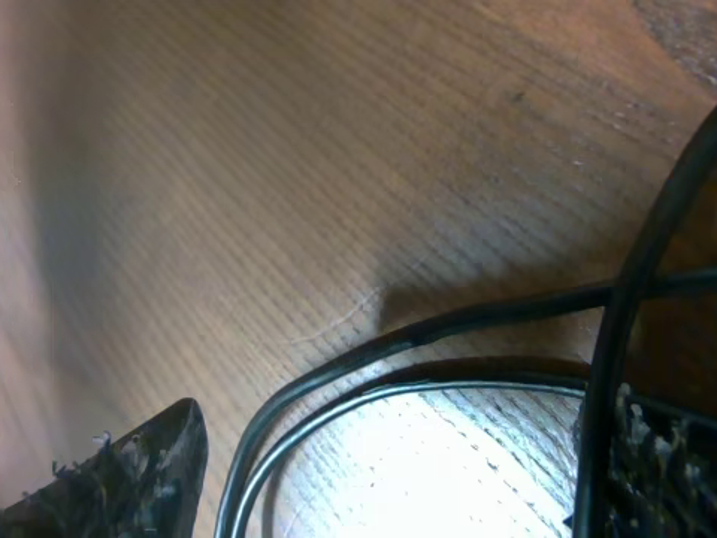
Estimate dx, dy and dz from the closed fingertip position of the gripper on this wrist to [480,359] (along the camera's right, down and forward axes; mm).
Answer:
(23, -14, 13)

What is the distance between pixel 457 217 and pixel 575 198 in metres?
0.03

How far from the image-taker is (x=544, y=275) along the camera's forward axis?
0.10 metres

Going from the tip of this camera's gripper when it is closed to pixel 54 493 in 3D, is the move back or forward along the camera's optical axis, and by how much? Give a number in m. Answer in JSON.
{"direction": "back", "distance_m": 0.032}

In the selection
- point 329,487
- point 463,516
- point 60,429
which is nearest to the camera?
point 463,516

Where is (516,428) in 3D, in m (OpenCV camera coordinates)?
(0.034, 0.035, 0.104)

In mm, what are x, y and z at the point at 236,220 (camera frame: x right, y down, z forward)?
(-36, -15, 148)

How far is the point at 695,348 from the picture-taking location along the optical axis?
8.4 cm

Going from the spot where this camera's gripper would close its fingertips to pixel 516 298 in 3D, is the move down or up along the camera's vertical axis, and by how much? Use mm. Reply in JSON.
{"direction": "up", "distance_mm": 28}

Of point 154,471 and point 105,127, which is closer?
point 154,471

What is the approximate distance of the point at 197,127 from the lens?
15.5 centimetres

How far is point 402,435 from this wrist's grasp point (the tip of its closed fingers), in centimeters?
2.8

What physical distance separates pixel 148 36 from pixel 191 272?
0.266 ft

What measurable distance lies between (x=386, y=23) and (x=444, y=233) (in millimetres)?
52

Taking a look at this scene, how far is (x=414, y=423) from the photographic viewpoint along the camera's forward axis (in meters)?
0.12

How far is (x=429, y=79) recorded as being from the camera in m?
0.11

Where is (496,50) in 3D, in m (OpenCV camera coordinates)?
(0.029, -0.046, 0.100)

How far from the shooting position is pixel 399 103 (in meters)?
0.11

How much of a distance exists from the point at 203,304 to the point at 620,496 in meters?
0.13

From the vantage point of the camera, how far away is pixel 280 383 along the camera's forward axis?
0.14 m

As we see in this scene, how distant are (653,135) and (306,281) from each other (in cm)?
8.8

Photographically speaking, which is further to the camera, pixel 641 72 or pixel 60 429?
pixel 60 429

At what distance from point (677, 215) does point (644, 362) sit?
0.092 feet

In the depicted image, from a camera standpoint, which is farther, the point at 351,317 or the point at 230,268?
the point at 230,268

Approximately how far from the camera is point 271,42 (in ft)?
0.44

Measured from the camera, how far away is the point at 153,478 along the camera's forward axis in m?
0.08

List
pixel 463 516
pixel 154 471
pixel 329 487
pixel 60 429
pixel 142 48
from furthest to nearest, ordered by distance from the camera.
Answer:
pixel 60 429
pixel 142 48
pixel 329 487
pixel 463 516
pixel 154 471
